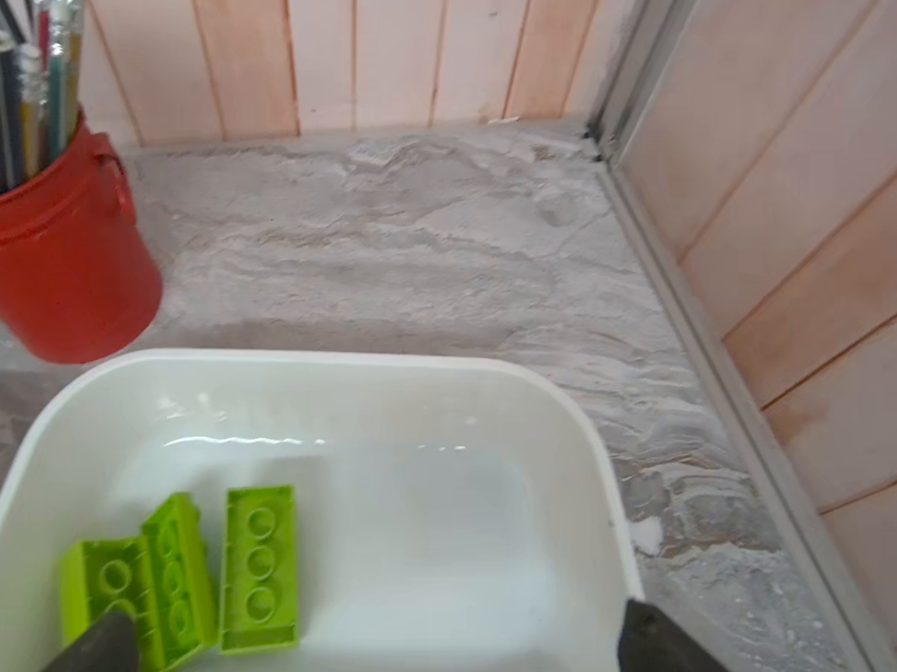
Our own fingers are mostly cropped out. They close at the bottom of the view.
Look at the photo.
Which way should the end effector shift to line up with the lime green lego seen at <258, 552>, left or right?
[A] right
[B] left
[B] left
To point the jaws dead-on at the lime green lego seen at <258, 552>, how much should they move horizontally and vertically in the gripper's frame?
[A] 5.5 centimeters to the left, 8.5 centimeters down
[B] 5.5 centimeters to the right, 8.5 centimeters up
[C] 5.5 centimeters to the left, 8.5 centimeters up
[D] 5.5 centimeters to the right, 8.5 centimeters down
[A] 5.5 centimeters to the left, 8.5 centimeters down
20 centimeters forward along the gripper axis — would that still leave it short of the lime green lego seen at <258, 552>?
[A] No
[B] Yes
[A] No
